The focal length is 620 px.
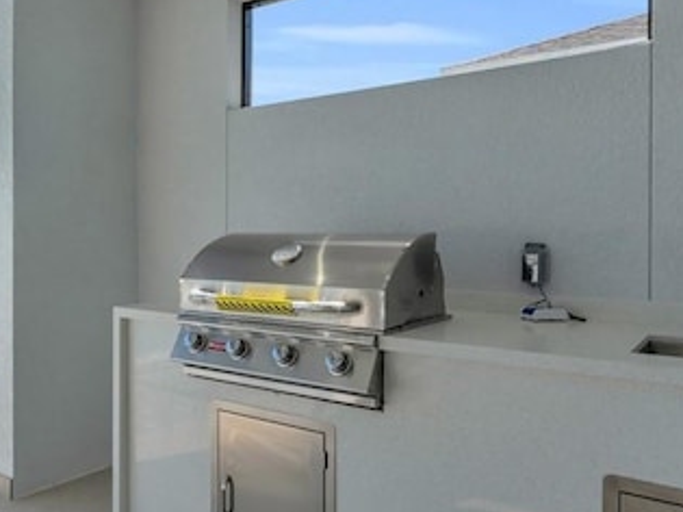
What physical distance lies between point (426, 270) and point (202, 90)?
1.84 metres

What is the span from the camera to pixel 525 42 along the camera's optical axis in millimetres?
2700

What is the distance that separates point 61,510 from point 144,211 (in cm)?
172

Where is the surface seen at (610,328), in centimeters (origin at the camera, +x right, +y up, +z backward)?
(85, -24, -222)

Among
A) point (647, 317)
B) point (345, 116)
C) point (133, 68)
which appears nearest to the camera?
point (647, 317)

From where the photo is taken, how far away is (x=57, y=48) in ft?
10.2

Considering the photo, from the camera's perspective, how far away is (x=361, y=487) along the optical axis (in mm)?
2002

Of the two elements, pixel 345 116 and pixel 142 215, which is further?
pixel 142 215

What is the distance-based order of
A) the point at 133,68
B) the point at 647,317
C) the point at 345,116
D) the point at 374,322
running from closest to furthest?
the point at 374,322 < the point at 647,317 < the point at 345,116 < the point at 133,68

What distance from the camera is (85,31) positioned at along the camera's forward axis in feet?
10.8

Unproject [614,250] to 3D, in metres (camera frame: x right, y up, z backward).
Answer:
(0.93, 0.02, -2.42)

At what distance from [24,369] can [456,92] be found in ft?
8.06

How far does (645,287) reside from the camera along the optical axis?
2.37 m

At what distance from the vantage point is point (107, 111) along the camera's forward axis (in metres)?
3.41

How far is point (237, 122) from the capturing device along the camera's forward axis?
10.6ft

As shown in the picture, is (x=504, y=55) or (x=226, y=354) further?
(x=504, y=55)

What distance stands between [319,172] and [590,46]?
119 cm

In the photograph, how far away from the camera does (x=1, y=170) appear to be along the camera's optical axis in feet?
9.62

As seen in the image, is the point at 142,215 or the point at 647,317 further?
the point at 142,215

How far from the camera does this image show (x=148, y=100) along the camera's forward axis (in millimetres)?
3565

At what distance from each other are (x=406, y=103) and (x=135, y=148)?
5.66 ft

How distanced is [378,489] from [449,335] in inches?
20.9

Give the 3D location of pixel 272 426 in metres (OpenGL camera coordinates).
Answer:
(-0.25, -0.59, -2.13)
